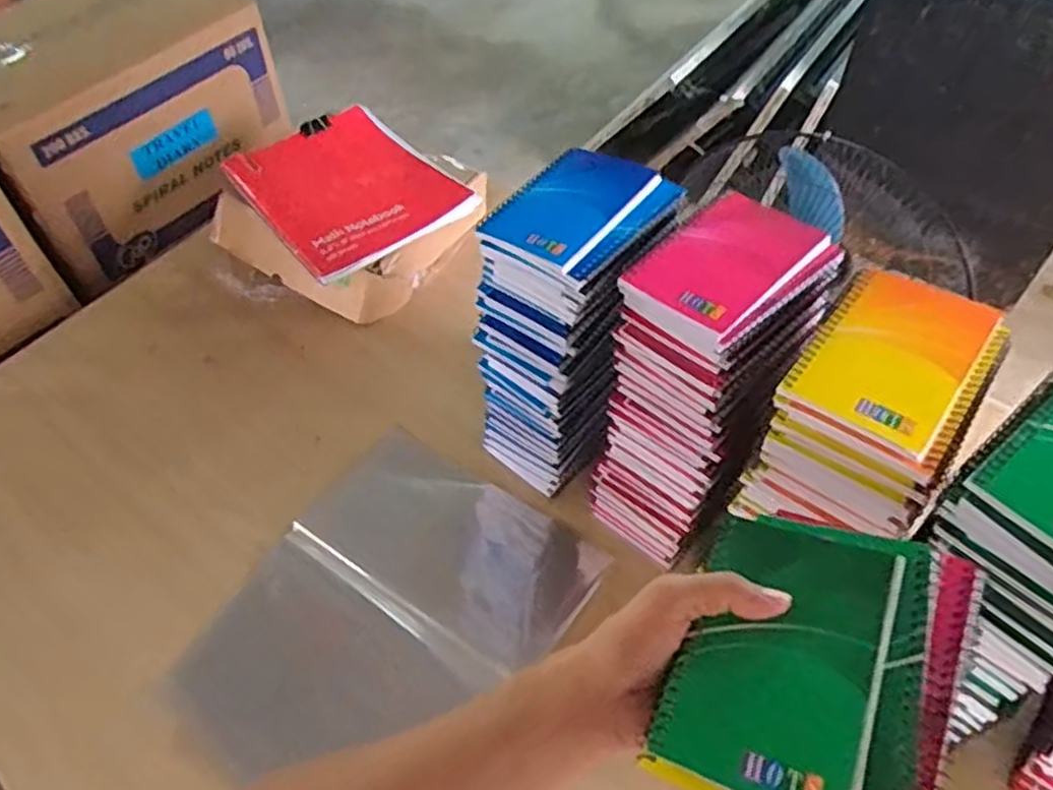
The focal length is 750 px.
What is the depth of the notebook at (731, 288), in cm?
50.8
